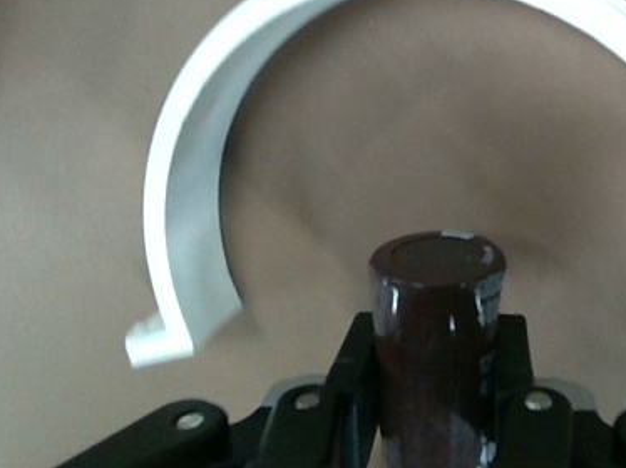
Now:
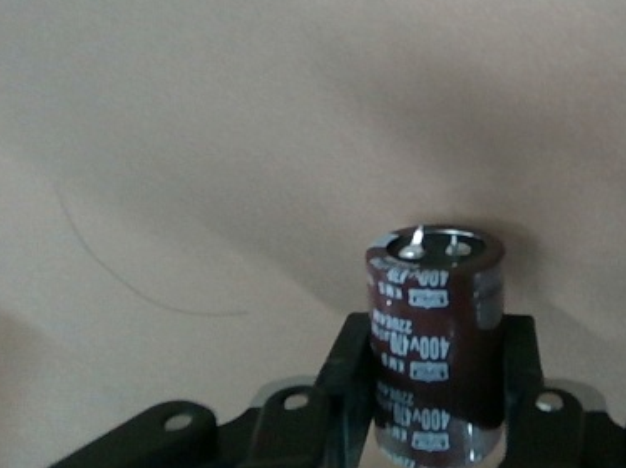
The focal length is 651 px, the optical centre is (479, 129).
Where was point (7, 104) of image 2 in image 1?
out of view
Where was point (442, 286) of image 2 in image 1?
moved
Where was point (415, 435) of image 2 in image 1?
moved
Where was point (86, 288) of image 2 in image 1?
out of view
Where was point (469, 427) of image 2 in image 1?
moved
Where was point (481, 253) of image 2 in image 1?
moved
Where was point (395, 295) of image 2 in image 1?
moved
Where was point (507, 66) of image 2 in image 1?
out of view
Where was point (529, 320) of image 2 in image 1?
on the gripper
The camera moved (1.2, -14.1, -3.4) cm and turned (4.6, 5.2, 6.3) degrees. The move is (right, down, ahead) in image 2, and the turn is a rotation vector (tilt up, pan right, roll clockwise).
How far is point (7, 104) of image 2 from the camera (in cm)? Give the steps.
In image 1: out of view, so can't triangulate
Depth by eye ≈ 18.0 cm
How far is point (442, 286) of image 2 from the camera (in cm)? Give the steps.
In image 1: it moved, so can't triangulate
Depth by eye ≈ 12.7 cm
